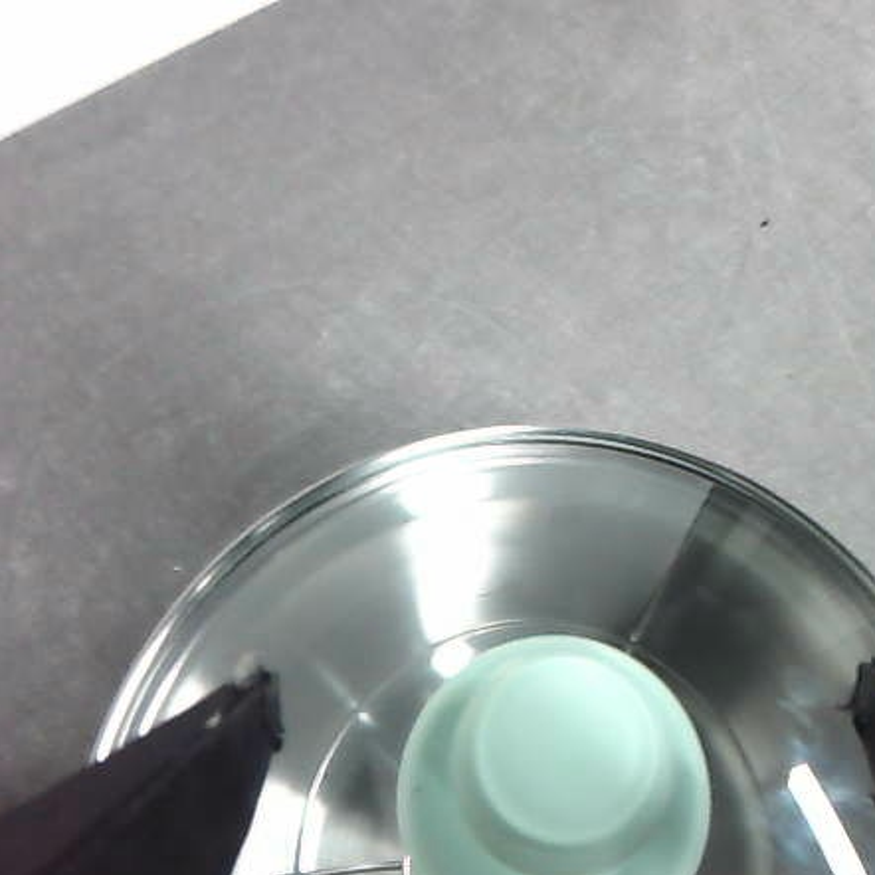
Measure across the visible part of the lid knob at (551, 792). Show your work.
Physical span ≈ 4.9 cm
Endpoints: (396, 792), (711, 792)
Span in pixels = 711 - 396 = 315 px
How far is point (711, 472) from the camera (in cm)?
20.2
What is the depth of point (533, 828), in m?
0.12
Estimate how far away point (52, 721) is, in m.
0.30
